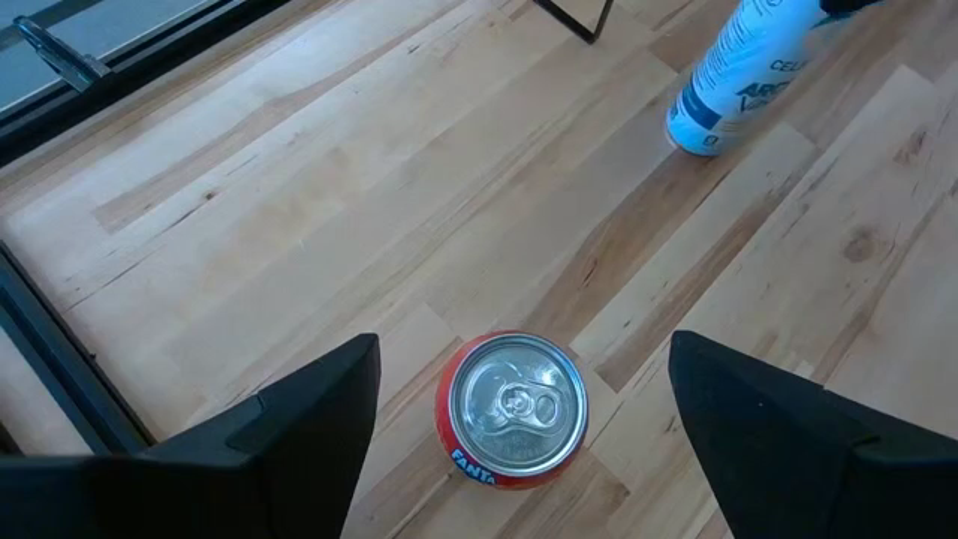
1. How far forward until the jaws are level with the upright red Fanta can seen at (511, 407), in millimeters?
62 millimeters
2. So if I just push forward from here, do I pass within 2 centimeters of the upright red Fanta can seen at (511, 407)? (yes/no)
No
